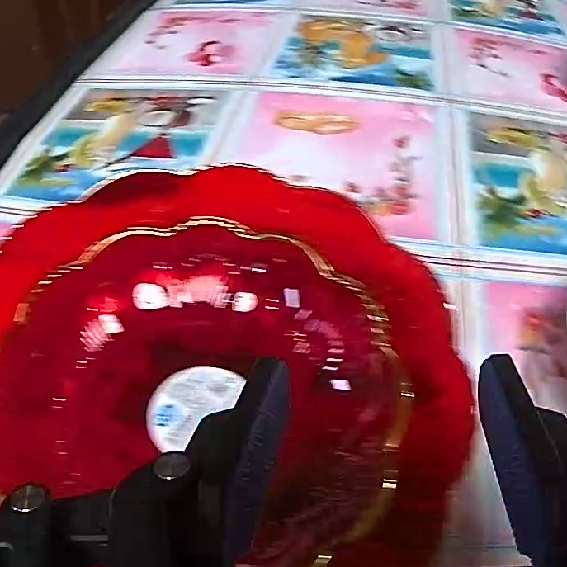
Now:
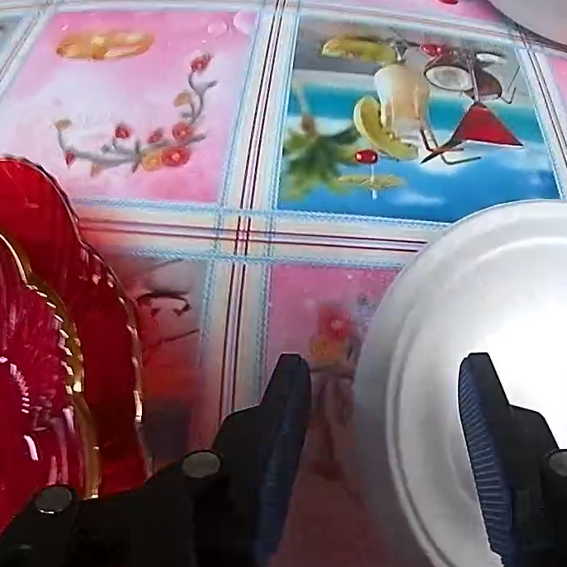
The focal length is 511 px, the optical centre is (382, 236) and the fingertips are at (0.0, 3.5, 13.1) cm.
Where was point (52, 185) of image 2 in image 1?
[360, 208]
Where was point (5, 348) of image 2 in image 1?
[296, 325]
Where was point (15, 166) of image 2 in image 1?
[320, 194]
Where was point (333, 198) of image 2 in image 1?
[518, 240]
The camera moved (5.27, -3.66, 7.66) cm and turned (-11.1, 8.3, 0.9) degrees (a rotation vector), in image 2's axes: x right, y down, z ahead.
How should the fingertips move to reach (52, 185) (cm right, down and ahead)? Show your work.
In image 1: (360, 208)
Lens distortion: too large to triangulate
Estimated depth: about 11.9 cm
Right of the camera: about -9.1 cm
Down from the camera: about -1.4 cm
From the fingertips = (right, down, depth) - fingertips = (-9.1, -1.4, 11.9) - (0.0, 3.5, 13.1) = (-9.1, -4.9, -1.2) cm
Between the fingers? no
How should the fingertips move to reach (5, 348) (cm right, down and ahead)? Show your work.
In image 1: (296, 325)
Lens distortion: too large to triangulate
Estimated depth: about 12.2 cm
Right of the camera: about -11.5 cm
Down from the camera: about 3.4 cm
From the fingertips = (right, down, depth) - fingertips = (-11.5, 3.4, 12.2) - (0.0, 3.5, 13.1) = (-11.5, -0.1, -0.9) cm
Between the fingers? no
